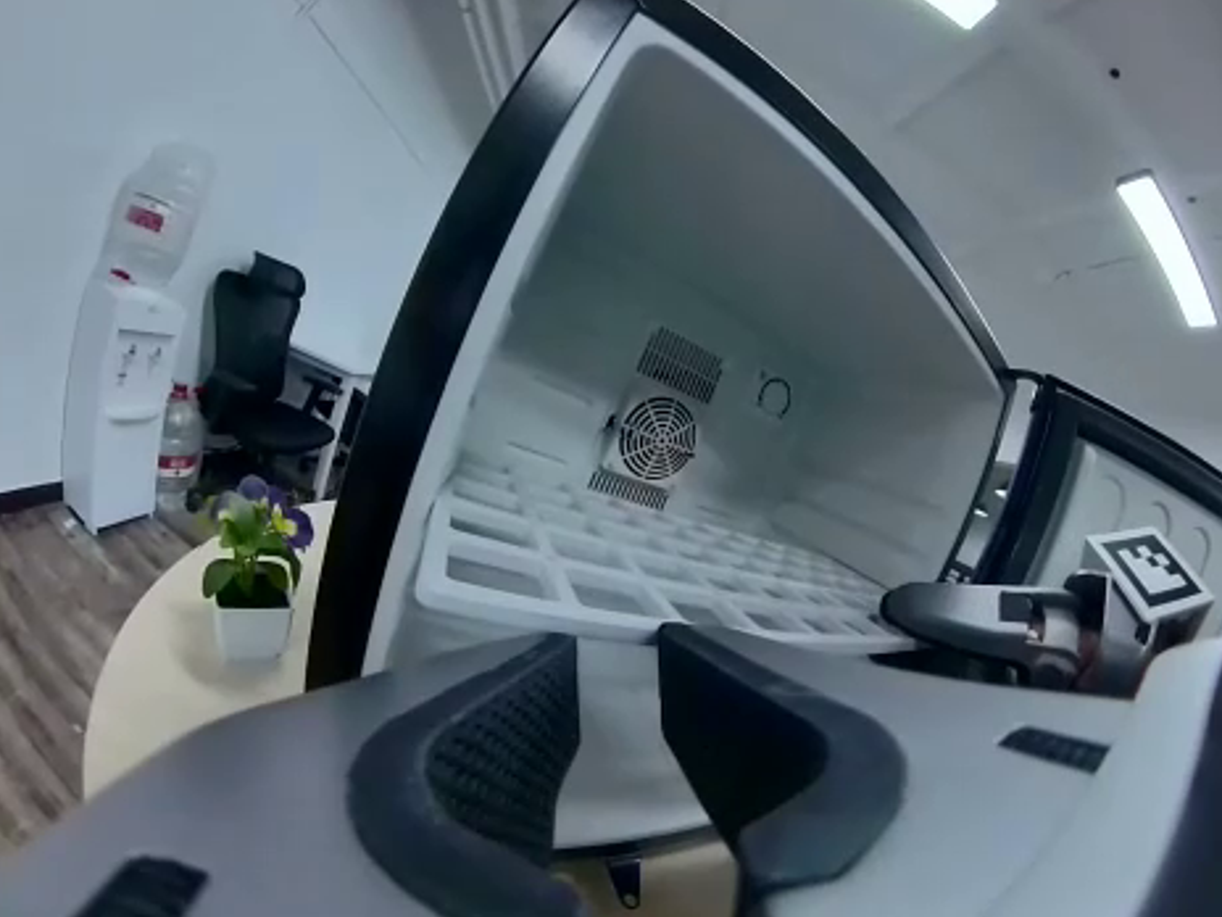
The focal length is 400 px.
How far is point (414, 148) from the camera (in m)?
2.282
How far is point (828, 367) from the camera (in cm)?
38.3
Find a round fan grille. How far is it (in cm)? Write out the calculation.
Location: (657, 433)
Edges: (657, 396), (657, 480)
Size in pixels = 480 − 396 = 84 px
True size ≈ 8.3 cm
Depth = focal length × true size / size in pixels = 400 × 8.3 / 84 = 39.5 cm
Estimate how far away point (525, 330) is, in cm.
31.9
